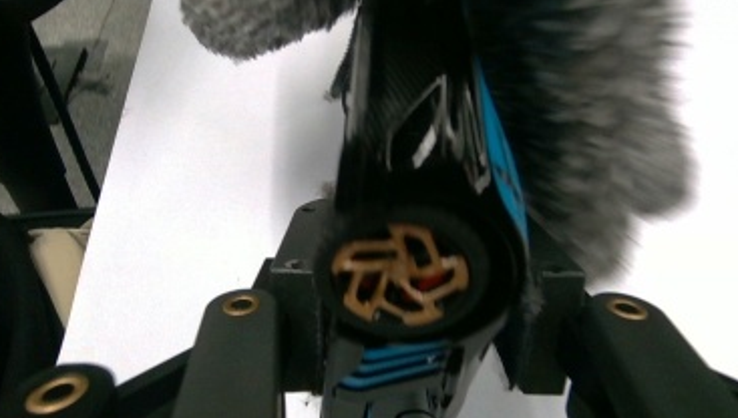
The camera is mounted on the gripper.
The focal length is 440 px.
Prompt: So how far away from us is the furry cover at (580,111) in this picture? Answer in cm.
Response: Approx. 9.7 centimetres

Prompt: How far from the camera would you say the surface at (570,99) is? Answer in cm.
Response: Approx. 9.5 centimetres

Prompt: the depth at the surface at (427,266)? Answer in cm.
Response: Approx. 7.0 centimetres

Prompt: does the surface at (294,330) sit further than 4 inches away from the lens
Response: No

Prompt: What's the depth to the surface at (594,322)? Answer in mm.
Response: Approx. 66 millimetres

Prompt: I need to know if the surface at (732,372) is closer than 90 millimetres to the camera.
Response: No

